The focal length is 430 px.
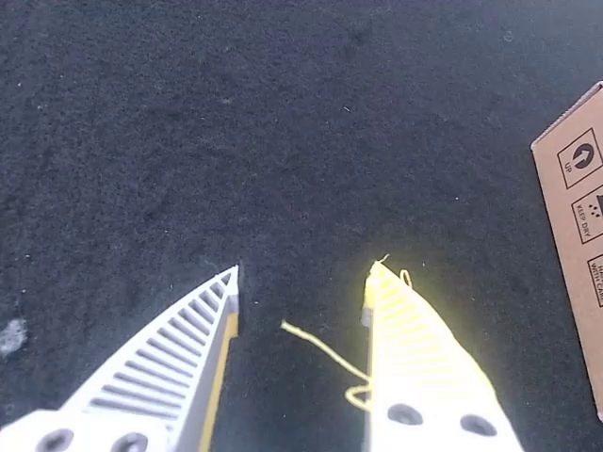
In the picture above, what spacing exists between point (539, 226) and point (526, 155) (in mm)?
46

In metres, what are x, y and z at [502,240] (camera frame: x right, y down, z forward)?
(0.107, 0.010, 0.218)

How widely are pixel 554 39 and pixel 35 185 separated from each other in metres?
0.34

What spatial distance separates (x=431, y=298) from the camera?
0.20m

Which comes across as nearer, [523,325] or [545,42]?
[523,325]

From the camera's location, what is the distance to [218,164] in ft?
0.67

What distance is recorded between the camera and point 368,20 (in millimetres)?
276

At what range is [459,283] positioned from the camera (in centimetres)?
20.1

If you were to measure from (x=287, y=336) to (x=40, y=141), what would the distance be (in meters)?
0.14

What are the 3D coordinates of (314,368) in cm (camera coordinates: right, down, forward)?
(0.9, 5.9, 17.1)

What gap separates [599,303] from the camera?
193 mm

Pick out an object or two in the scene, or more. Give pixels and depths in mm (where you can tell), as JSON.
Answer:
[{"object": "loose yellow thread", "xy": [327, 351]}, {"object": "box", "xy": [575, 217], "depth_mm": 210}]

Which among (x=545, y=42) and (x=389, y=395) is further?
(x=545, y=42)

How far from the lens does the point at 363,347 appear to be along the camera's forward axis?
0.18 m

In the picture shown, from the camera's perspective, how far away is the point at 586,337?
0.649 feet

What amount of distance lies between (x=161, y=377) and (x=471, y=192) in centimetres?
19.4

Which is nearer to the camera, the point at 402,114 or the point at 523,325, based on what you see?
the point at 523,325

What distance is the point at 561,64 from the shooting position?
0.30m
